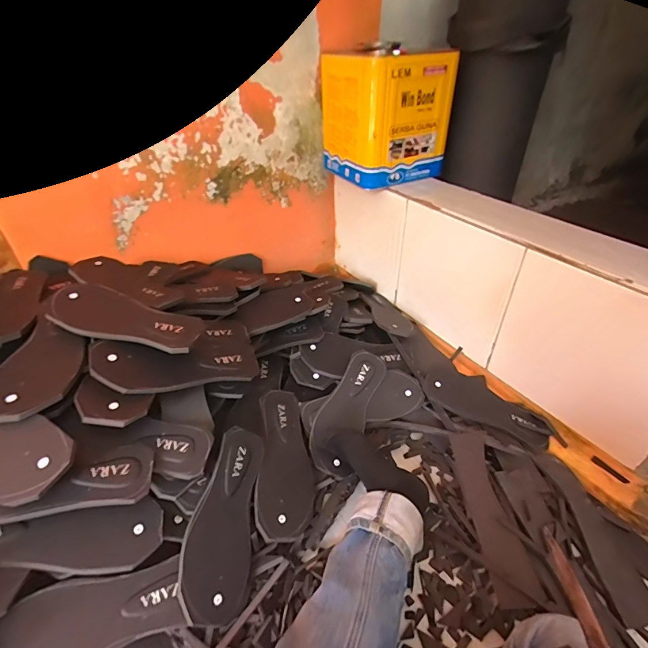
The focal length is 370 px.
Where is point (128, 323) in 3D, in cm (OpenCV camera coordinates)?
(-30.8, 0.0, 58.8)

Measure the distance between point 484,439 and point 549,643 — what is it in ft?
1.037

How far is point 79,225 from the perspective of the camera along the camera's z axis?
2.591 feet

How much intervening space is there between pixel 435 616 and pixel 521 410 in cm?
40.4

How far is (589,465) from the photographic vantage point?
0.668 metres

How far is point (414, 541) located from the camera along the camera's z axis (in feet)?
1.796

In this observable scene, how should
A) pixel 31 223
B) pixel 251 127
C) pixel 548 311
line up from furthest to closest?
pixel 251 127
pixel 31 223
pixel 548 311

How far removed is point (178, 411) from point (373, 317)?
1.538ft

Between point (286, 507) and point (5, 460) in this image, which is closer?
point (5, 460)

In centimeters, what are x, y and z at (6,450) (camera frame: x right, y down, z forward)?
(-38.4, 15.3, 45.3)

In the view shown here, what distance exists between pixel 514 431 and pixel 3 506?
2.561ft

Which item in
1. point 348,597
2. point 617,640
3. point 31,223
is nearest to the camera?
point 348,597

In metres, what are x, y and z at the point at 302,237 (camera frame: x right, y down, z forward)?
(-0.064, -0.254, 1.103)

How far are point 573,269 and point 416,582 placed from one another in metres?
0.540

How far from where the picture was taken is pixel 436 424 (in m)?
0.744

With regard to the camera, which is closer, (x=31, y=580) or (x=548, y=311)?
(x=31, y=580)

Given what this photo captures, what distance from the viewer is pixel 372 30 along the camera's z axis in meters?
0.910

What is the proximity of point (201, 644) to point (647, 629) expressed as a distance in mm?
600

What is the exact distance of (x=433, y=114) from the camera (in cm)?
84.6

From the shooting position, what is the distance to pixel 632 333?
1.859 ft

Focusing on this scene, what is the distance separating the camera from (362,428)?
73.6 cm

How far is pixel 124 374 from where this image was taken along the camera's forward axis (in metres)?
0.549

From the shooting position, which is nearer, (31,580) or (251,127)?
(31,580)
